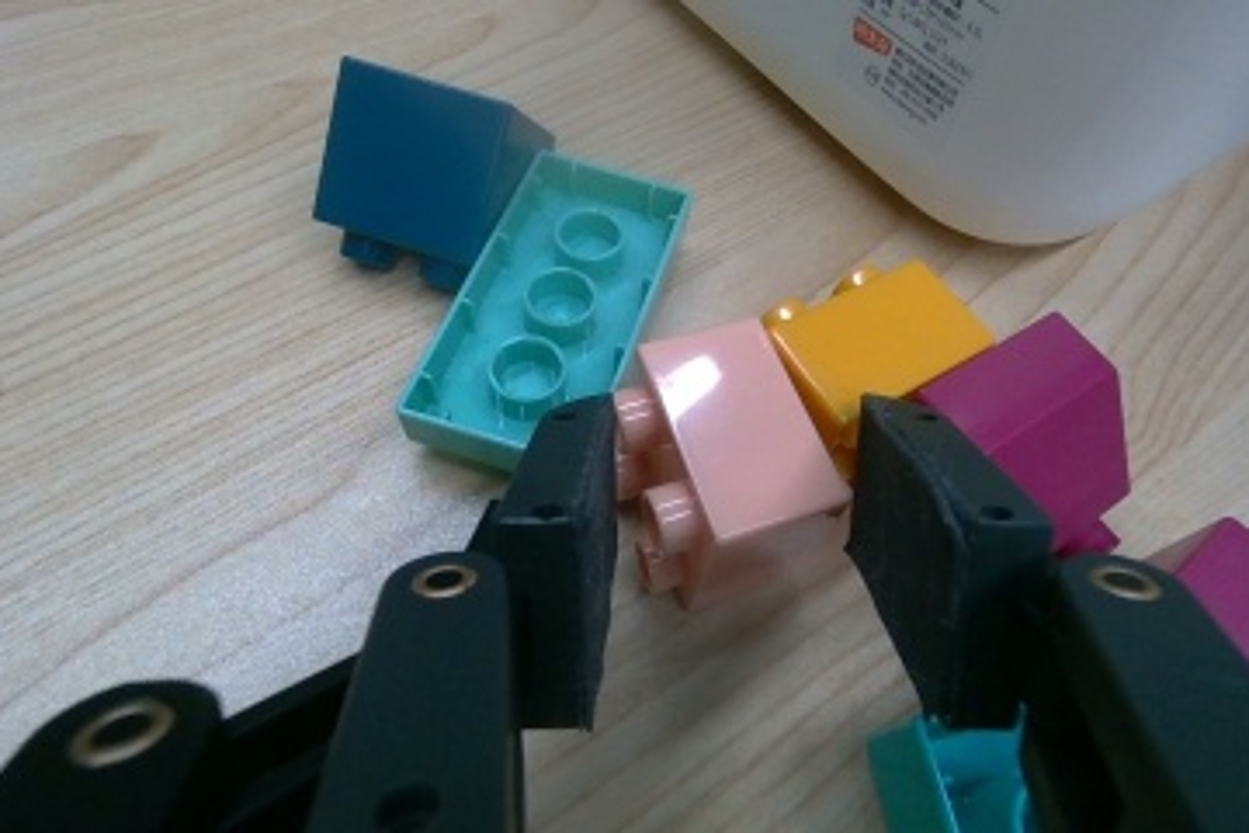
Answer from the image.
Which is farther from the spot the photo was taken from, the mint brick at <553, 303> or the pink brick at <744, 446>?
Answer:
mint brick
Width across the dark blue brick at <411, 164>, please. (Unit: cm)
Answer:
3.3
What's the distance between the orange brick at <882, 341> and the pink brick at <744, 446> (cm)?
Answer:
3.6
